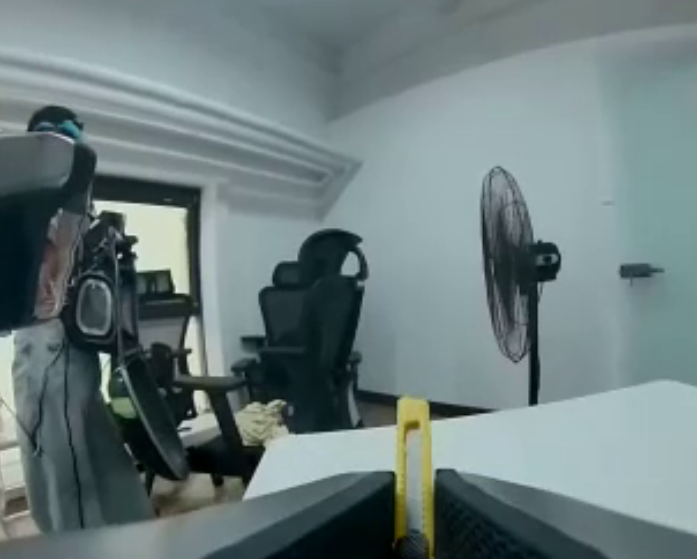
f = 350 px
**How much distance separates the camera from the spot at pixel 446,82?
A: 10.8 m B: 3.9 m C: 2.3 m D: 6.5 m**
C: 2.3 m

**Can you see whether the spot at pixel 677,500 or the spot at pixel 285,269 is farther from the camera?
A: the spot at pixel 285,269 B: the spot at pixel 677,500**
A: the spot at pixel 285,269

**Ranking the spot at pixel 504,227 and the spot at pixel 594,12 by distance from the camera, which comes out farther?
A: the spot at pixel 504,227 B: the spot at pixel 594,12**
B: the spot at pixel 594,12

**What depth would a depth sensor at the camera report for the spot at pixel 621,368?
A: 1.5 m B: 2.7 m**
A: 1.5 m

**Estimate how far from the lens the spot at pixel 365,135 is.
A: 5.7 m B: 11.4 m C: 2.9 m**
C: 2.9 m

